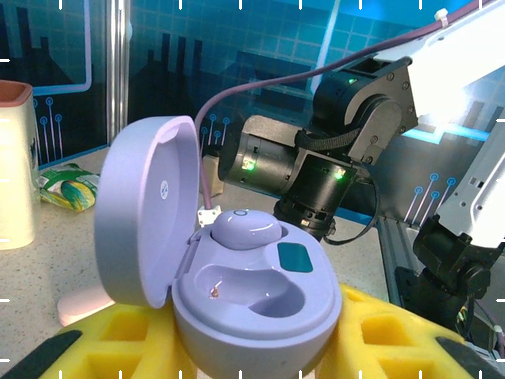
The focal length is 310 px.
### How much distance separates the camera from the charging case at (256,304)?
around 6.9 centimetres

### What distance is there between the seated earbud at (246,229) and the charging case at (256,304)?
around 2.0 centimetres

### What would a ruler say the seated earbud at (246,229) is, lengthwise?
around 2.0 centimetres

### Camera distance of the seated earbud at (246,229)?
around 8.1 centimetres

